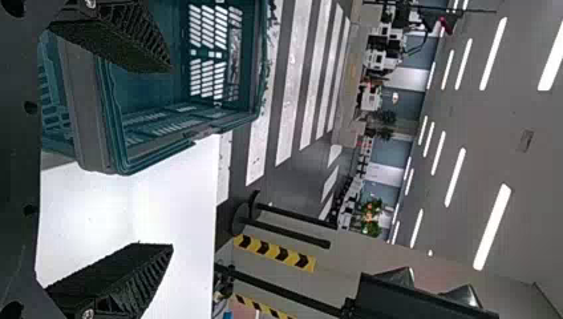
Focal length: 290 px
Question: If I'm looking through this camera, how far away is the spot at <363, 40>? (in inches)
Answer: Looks like 271.8 in.

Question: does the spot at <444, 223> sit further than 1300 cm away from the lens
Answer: No

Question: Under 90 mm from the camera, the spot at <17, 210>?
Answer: No

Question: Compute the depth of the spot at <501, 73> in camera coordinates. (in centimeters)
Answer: It's 465.5 cm away.

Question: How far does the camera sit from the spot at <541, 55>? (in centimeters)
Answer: Somewhere near 351.7 cm.

